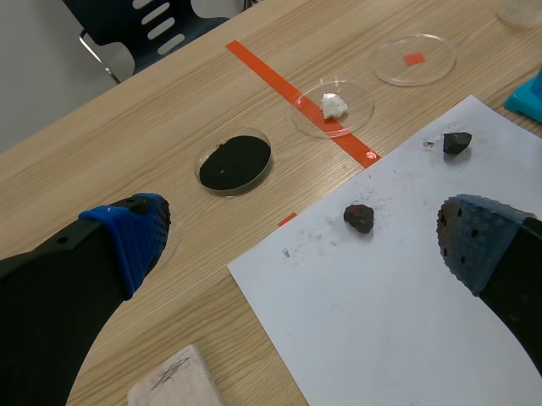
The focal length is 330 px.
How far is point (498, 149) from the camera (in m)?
0.301
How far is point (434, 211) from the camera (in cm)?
28.4
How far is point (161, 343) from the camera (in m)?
0.280
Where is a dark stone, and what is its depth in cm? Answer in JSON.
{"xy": [358, 216], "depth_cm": 28.0}
